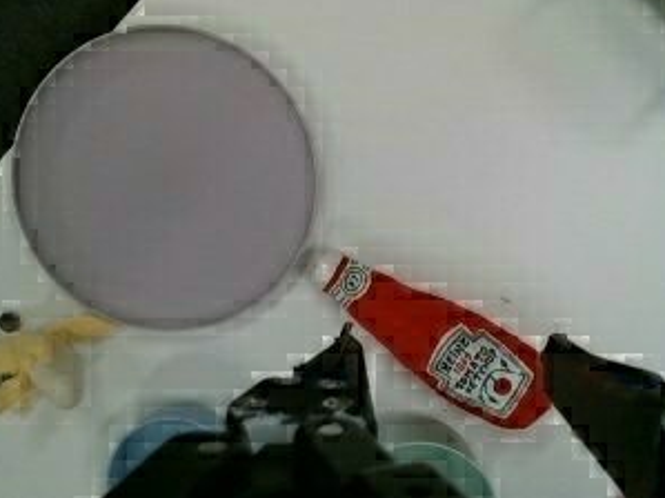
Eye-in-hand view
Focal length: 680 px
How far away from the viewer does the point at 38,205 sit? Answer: 21.1 inches
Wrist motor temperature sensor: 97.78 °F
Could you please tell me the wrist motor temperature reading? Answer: 97.78 °F
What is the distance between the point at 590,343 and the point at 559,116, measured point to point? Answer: 7.5 inches
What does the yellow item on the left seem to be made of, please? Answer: It seems to be made of soft, plush fabric.
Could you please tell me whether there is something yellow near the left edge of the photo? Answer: Yes, there is a yellow object near the left edge.
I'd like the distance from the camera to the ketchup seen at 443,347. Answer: 20.7 inches
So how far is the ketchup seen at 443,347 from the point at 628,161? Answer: 8.9 inches
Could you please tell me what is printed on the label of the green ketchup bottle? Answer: The ketchup bottle is actually red rather than green, and its label reads Heinz Tomato Ketchup.
